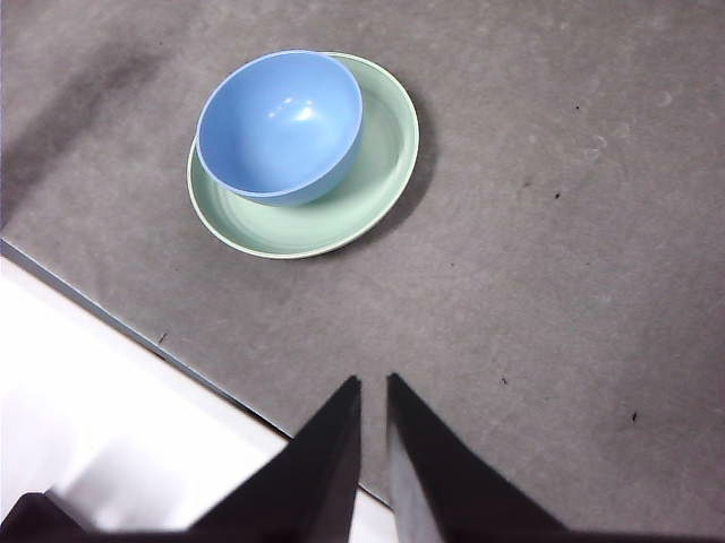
- Compute the norm of the vector from the plate located at <323, 225> to the bowl located at <278, 129>. Use meters. No need to be exact.
- About 0.10 meters apart.
- Across, is the bowl located at <278, 129> bigger than 0.09 meters?
- Yes.
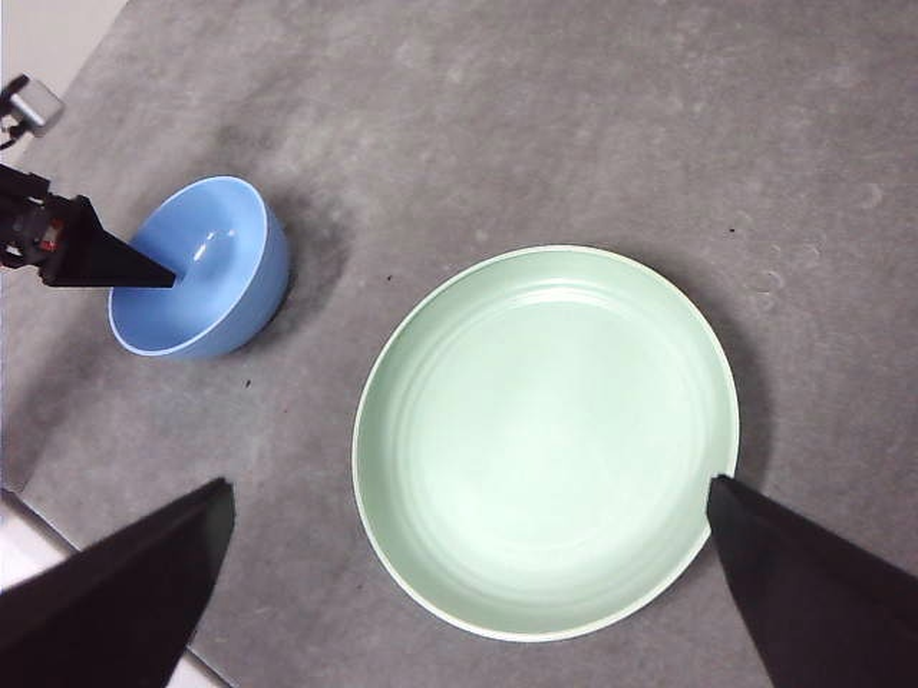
- Compute the norm of the vector from the plate located at <547, 426> to the bowl located at <215, 232>. Use meters. No need to be exact.
- About 0.30 meters apart.
- Across, is the plate bigger than 0.3 meters?
- No.
